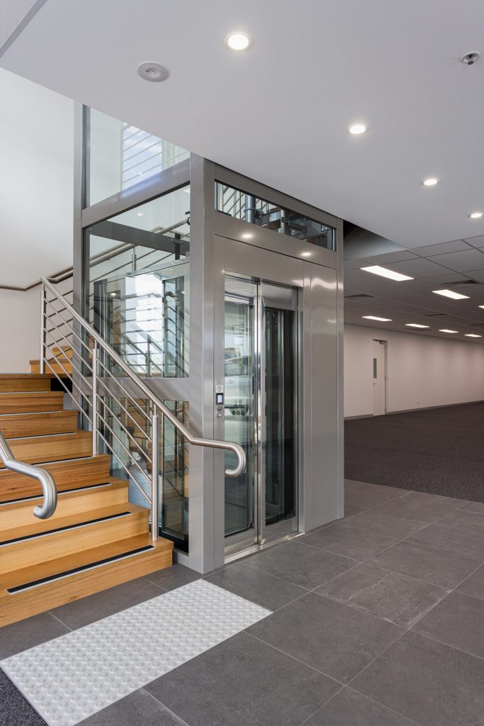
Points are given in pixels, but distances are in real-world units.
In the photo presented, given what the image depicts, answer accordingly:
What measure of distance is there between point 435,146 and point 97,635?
140 inches

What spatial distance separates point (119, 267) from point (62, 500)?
79.3 inches

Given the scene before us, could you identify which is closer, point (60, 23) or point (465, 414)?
point (60, 23)

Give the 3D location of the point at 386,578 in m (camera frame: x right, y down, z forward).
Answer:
(0.99, 1.48, 3.31)

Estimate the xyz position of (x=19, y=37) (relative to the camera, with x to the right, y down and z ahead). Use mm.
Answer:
(-974, -1422, 2107)

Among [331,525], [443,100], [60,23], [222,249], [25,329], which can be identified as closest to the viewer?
[60,23]

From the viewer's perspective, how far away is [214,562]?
3.43 metres

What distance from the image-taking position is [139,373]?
13.0ft

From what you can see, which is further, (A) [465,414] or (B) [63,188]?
(A) [465,414]

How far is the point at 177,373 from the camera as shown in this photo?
144 inches

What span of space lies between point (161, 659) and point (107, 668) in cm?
25

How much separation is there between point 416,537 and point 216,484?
1.92 meters

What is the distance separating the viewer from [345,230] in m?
6.21

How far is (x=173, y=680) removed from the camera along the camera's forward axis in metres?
2.17

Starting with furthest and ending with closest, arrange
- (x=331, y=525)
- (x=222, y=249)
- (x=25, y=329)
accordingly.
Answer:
(x=25, y=329)
(x=331, y=525)
(x=222, y=249)

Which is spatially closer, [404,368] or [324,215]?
[324,215]

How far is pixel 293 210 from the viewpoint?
13.6 ft

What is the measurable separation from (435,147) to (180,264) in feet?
6.34

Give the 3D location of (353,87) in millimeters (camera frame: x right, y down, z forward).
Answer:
(576, -1415, 2477)

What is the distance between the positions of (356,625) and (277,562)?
0.96 metres

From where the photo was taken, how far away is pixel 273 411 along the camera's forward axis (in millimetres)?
4156

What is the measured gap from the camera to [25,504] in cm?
326

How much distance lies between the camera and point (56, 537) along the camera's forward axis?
10.4 ft
